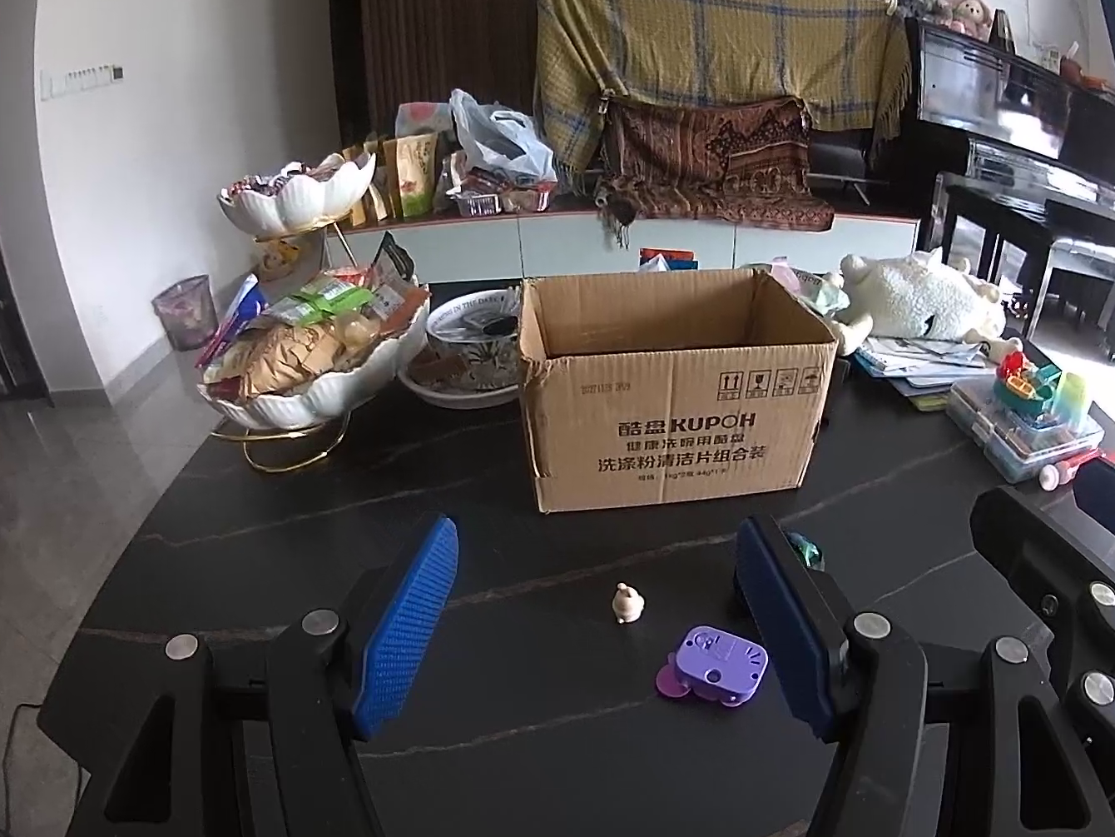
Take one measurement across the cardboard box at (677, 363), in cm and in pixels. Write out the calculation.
True span: about 20.6 cm
Edge pixels: (671, 271), (687, 500)
Span in the image = sqrt((687 - 671)^2 + (500 - 271)^2) = 230 px
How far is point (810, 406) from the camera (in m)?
0.377
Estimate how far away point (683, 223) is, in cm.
144.2
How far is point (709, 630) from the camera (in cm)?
29.5
